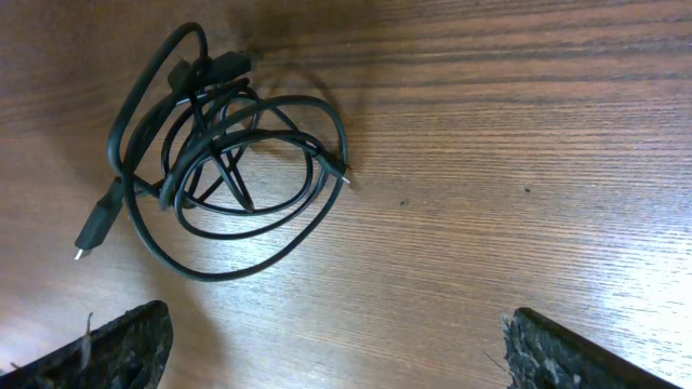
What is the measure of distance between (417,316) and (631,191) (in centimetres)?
13.1

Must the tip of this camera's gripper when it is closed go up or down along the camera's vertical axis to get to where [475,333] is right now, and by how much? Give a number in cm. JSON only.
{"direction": "down", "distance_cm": 4.9}

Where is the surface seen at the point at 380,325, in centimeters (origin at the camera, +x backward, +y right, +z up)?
(-23.7, 2.5, -8.9)

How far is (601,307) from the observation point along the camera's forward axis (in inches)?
6.96

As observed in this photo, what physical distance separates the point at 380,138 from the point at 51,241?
0.382 metres

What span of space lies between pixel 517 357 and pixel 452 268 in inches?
4.44

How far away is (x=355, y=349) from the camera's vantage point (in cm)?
25.3

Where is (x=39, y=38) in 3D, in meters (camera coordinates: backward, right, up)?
(-0.267, -0.233, 0.119)

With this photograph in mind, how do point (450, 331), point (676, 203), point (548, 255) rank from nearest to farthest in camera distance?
1. point (676, 203)
2. point (548, 255)
3. point (450, 331)

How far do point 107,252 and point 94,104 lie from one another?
0.146 meters

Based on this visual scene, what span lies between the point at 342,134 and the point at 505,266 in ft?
0.375

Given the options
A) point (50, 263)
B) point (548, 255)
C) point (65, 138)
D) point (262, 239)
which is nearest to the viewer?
point (548, 255)

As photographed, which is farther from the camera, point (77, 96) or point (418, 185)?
point (77, 96)

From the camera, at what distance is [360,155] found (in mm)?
199

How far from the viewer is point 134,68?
9.49 inches

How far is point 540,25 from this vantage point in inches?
5.78

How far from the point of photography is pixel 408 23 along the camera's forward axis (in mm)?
166

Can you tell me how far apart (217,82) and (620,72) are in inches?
7.12

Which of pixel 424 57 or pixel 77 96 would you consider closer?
pixel 424 57

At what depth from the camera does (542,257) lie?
180 millimetres

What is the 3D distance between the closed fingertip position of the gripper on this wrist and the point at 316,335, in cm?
18.4

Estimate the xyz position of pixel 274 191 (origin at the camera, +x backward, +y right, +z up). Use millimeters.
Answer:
(-231, -45, 1)

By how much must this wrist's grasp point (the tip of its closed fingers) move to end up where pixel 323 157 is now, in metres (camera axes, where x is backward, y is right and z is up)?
(-0.098, -0.010, 0.055)

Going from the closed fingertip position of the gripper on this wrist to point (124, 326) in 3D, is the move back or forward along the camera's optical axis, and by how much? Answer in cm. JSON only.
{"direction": "back", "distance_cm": 2.0}

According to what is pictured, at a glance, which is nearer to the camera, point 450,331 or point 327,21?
point 327,21

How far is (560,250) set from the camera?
175 mm

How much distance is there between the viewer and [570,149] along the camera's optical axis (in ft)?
0.519
